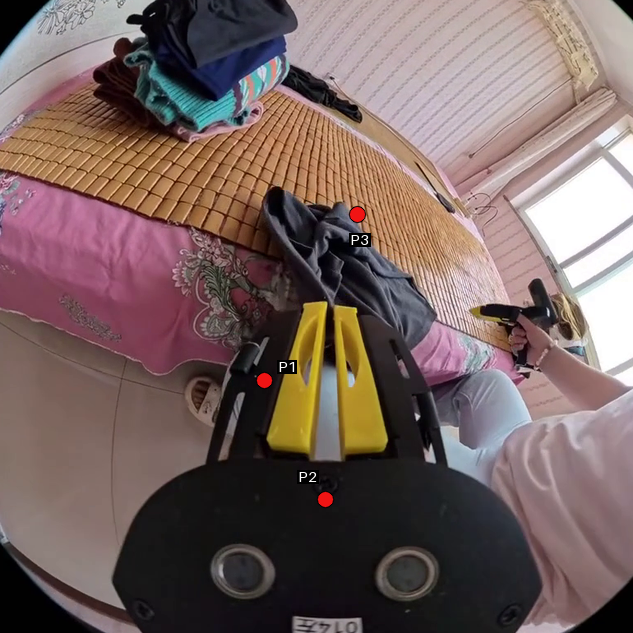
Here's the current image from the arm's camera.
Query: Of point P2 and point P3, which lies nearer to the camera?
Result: point P2
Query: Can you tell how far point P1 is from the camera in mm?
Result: 80 millimetres
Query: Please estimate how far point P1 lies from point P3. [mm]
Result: 465 millimetres
